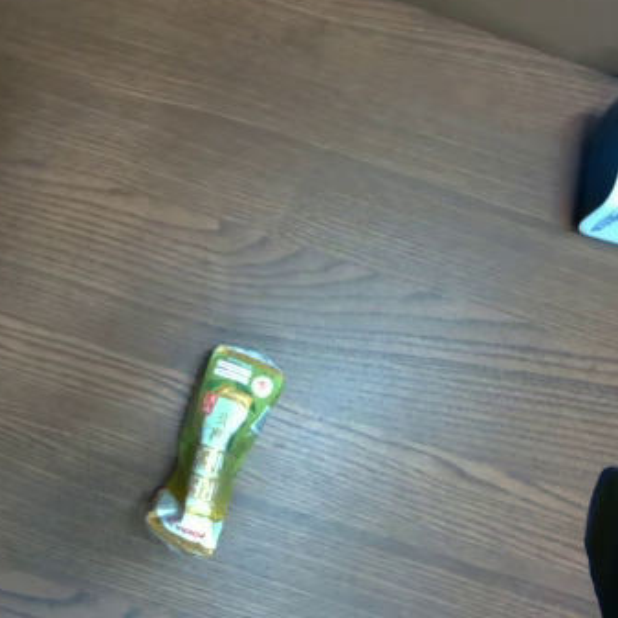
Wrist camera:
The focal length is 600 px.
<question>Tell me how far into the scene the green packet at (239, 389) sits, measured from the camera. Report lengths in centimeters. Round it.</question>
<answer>approx. 40 cm</answer>
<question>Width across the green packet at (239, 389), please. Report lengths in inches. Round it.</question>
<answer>approx. 2 in</answer>
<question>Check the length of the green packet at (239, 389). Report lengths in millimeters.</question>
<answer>approx. 135 mm</answer>
